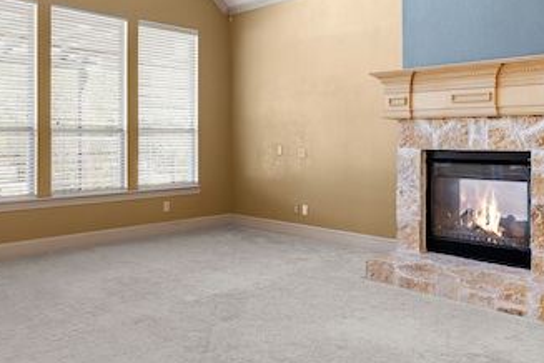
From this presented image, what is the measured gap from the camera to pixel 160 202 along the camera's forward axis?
6.71 m

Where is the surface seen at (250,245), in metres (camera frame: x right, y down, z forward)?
(-0.24, 0.71, 6.06)

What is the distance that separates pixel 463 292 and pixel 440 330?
2.12 feet

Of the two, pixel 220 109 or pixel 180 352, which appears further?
pixel 220 109

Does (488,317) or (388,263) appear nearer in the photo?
(488,317)

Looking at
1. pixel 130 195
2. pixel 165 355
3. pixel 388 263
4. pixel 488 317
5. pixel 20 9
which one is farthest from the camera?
pixel 130 195

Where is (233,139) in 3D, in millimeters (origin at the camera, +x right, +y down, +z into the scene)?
(-542, -622, 7474)

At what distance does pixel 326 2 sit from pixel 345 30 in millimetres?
470

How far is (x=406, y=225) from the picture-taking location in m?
4.80

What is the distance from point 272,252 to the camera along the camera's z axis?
18.8 ft

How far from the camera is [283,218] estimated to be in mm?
6841

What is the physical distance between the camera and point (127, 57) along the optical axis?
20.5 feet

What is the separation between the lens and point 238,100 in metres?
7.34

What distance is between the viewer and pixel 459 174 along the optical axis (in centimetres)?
456

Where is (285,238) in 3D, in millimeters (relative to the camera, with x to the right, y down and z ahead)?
(168, 684, 6468)

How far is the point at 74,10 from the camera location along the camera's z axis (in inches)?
226

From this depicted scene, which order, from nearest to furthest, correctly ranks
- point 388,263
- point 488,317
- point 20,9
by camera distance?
point 488,317, point 388,263, point 20,9

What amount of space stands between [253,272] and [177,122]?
279cm

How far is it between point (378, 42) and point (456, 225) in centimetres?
222

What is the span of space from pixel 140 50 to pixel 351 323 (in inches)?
173

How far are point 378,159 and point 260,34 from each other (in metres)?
2.49

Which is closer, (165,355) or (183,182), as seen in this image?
(165,355)

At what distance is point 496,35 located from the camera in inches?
163
